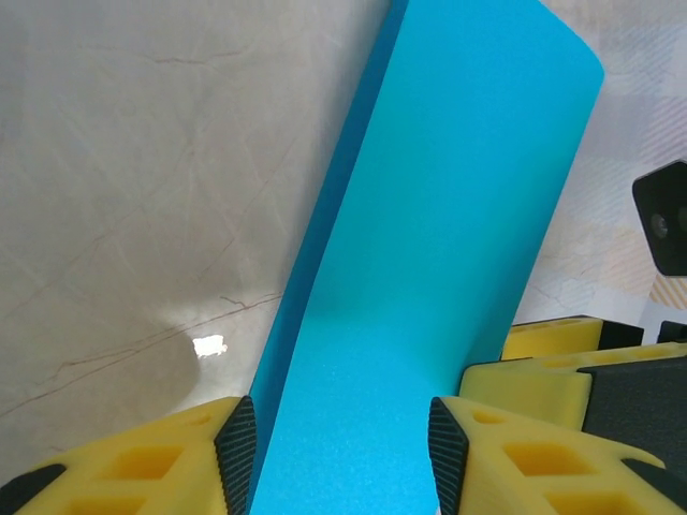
From where the picture was taken, the spot at pixel (277, 278) is about 104 mm away.
In this image, the depth of the spot at pixel (448, 124) is roughly 113 mm.
Between the spot at pixel (205, 452) and the spot at pixel (666, 65), the nearer to the camera turns out to be the spot at pixel (205, 452).
In this image, the depth of the spot at pixel (44, 378) is roughly 75 mm.
Straight-line distance, the spot at pixel (44, 378) to the spot at pixel (666, 65): 368 mm.
Measured from the camera, the spot at pixel (440, 487) is 87 mm away.
The photo places the spot at pixel (97, 403) at a depth of 82 mm.
